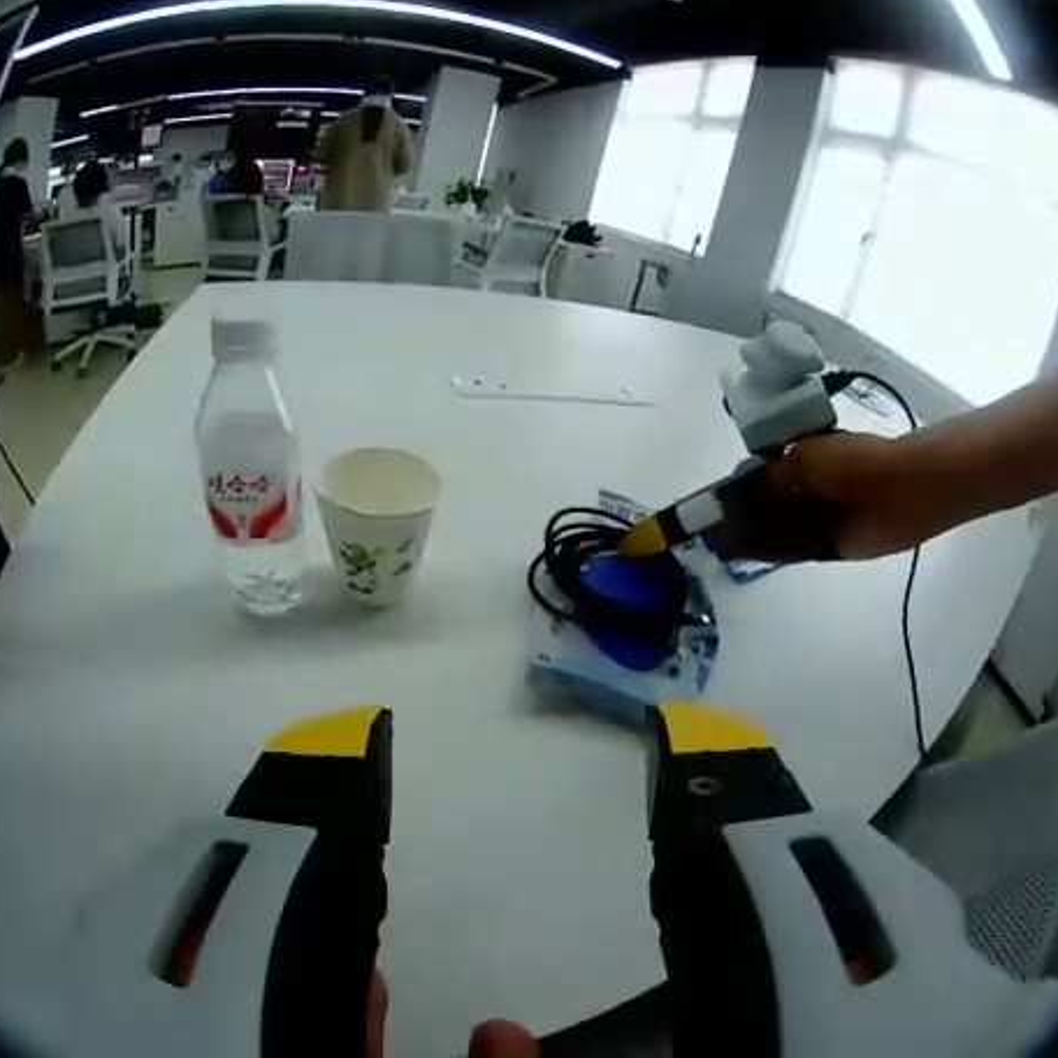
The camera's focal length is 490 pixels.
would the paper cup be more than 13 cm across no
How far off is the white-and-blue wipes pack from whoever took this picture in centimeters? about 26.0 cm
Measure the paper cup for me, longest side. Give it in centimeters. about 8.9 cm
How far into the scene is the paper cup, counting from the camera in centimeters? about 24.6 cm
